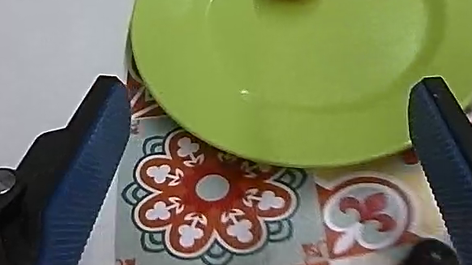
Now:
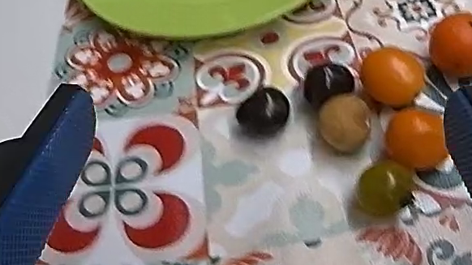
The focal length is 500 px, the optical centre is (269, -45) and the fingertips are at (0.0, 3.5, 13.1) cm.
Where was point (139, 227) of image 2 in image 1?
out of view
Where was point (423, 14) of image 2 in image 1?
out of view
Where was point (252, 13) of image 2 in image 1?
[388, 130]
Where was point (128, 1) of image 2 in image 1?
[216, 99]
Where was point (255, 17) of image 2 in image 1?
[395, 138]
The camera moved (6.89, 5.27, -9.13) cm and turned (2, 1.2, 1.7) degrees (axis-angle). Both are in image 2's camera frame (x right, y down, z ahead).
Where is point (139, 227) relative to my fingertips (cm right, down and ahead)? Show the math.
Same point in image 1: out of view, so can't triangulate
Estimated depth: about 22.1 cm
Right of the camera: about -6.6 cm
Down from the camera: about 13.8 cm
From the fingertips = (right, down, depth) - fingertips = (-6.6, 13.8, 22.1) - (0.0, 3.5, 13.1) = (-6.6, 10.3, 9.0) cm
Would the fingertips close on that exact spot? no
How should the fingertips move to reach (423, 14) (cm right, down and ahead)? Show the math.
Same point in image 1: out of view, so can't triangulate
Estimated depth: about 32.0 cm
Right of the camera: about 10.3 cm
Down from the camera: about 3.9 cm
From the fingertips = (right, down, depth) - fingertips = (10.3, 3.9, 32.0) - (0.0, 3.5, 13.1) = (10.3, 0.4, 18.9) cm
Would the fingertips close on that exact spot? no
